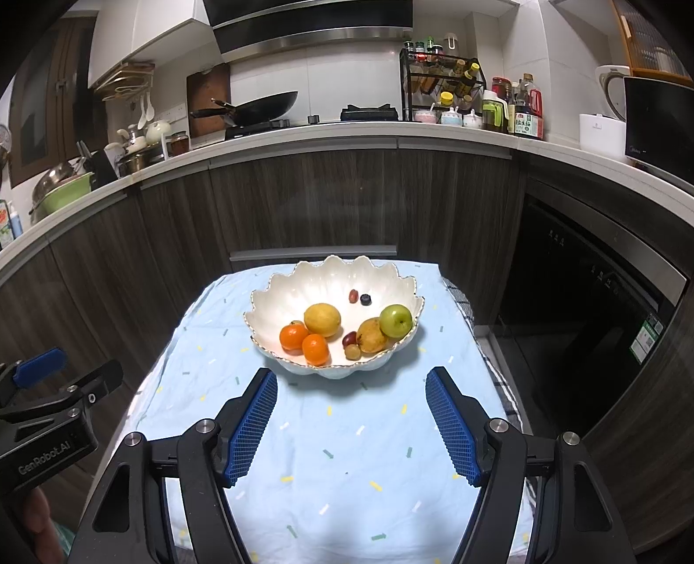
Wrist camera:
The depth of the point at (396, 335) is 14 in.
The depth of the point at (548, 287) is 23 in.
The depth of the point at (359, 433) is 11 in.
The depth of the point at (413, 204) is 30 in.
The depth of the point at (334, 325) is 16 in.
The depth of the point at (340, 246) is 34 in.
